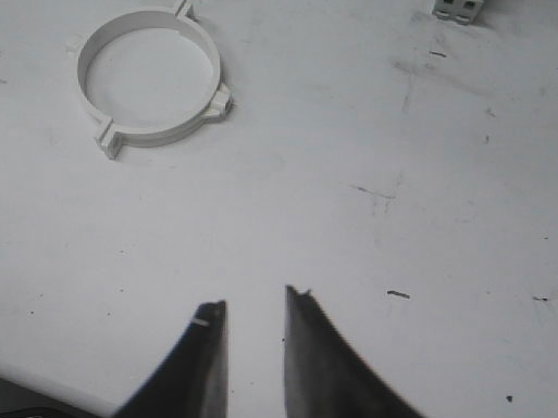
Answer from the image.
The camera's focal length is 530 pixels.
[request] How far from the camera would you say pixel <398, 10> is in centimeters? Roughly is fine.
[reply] 48 cm
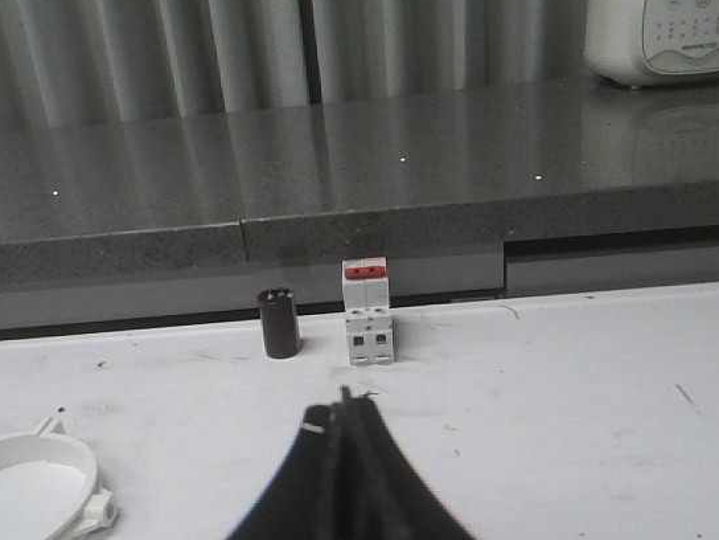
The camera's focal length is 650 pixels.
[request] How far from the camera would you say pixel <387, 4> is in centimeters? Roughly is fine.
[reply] 108 cm
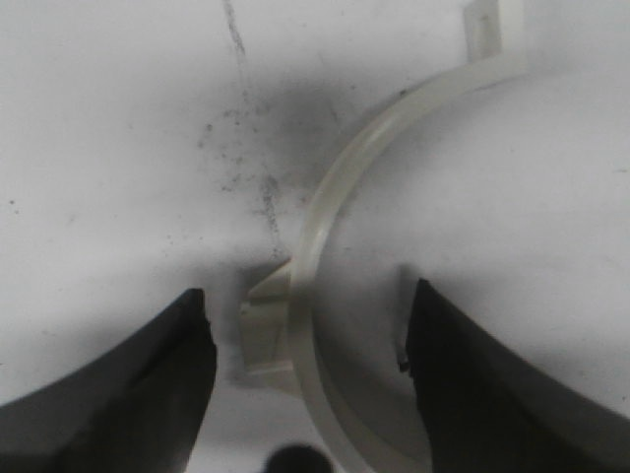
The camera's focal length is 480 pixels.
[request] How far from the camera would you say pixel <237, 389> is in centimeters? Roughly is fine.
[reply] 13 cm
